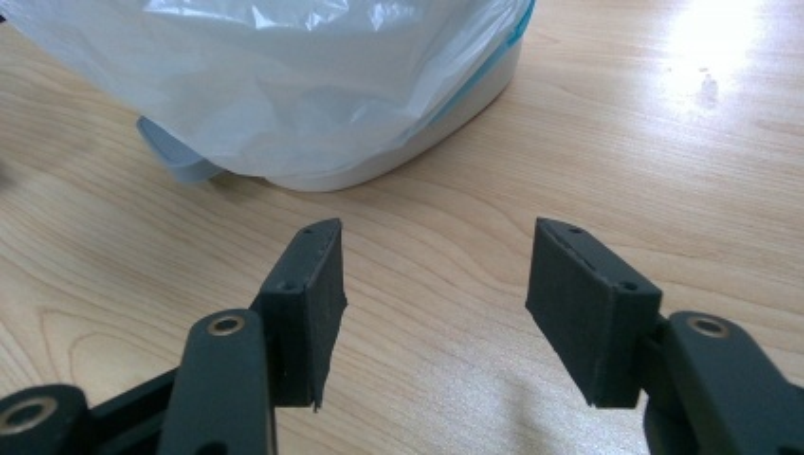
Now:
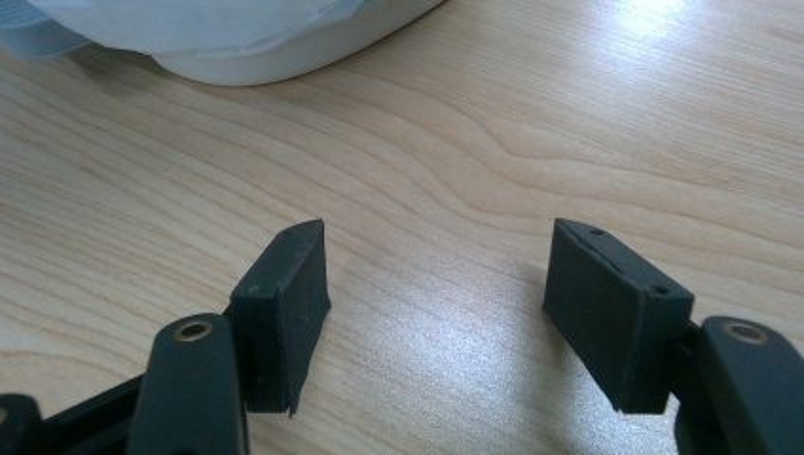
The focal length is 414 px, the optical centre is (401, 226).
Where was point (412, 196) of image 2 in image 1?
[452, 272]
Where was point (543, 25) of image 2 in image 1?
[555, 130]
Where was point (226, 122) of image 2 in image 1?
[313, 219]
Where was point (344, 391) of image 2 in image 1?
[402, 421]
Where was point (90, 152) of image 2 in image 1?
[218, 245]
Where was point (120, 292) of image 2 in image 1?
hidden
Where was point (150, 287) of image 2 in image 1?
hidden
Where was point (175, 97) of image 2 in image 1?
[276, 202]
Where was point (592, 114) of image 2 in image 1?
[597, 202]
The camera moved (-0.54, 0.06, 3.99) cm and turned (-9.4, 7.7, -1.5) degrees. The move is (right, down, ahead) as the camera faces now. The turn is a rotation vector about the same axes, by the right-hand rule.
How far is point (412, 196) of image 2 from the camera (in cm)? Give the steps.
In image 1: (452, 272)
Lens distortion: small
With the camera's turn undone = (452, 272) rotated by (9.4, -7.7, 1.5) degrees = (396, 204)
Disparity in x = 396 - 412 = -16 px
Pixels from centre = 396 - 401 = -5 px
Depth = (focal length * move right - pixels from centre * move ahead) / disparity = (414 * (-0.54) - (-5) * 3.99) / (-16) = (-223.56 - (-19.95)) / (-16) = -203.61 / (-16) = 12.7 cm
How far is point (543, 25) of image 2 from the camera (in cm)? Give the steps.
In image 1: (555, 130)
Lens distortion: small
With the camera's turn undone = (555, 130) rotated by (9.4, -7.7, 1.5) degrees = (504, 64)
Disparity in x = 504 - 543 = -39 px
Pixels from centre = 504 - 401 = 103 px
Depth = (focal length * move right - pixels from centre * move ahead) / disparity = (414 * (-0.54) - 103 * 3.99) / (-39) = (-223.56 - 410.97) / (-39) = -634.53 / (-39) = 16.3 cm
